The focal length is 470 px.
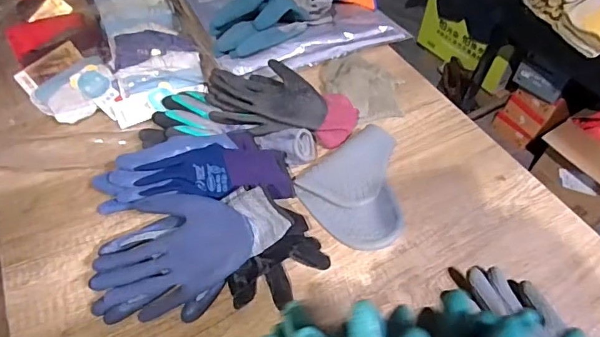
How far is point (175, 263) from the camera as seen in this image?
1.724 ft

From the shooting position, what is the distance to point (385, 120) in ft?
2.400

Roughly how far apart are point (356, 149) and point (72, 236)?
386mm

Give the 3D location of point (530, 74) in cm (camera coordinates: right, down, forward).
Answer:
(87.3, -35.9, 177.0)

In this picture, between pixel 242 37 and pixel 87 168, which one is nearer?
pixel 87 168

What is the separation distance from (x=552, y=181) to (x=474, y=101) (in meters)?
0.449

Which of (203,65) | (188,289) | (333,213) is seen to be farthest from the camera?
(203,65)

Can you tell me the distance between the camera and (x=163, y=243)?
20.86 inches

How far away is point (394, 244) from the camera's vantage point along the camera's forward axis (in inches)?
23.43

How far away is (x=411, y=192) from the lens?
65.0 cm

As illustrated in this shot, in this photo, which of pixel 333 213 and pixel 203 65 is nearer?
pixel 333 213

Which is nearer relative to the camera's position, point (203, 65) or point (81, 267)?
point (81, 267)

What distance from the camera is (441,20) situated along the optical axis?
85.95 inches

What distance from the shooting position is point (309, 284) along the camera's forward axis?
0.558m

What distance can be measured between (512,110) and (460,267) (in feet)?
5.364

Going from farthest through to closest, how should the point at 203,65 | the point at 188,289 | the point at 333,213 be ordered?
the point at 203,65 > the point at 333,213 > the point at 188,289

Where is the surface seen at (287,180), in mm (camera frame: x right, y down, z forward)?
(-17, 15, 619)

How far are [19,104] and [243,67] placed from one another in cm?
33.9

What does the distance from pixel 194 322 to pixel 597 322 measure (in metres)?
0.457

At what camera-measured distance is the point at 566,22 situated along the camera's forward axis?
1.382 m

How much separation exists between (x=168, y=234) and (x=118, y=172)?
120 mm

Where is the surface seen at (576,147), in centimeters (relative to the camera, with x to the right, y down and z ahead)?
(91.9, -7.3, 156.6)

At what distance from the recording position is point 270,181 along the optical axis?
615 mm
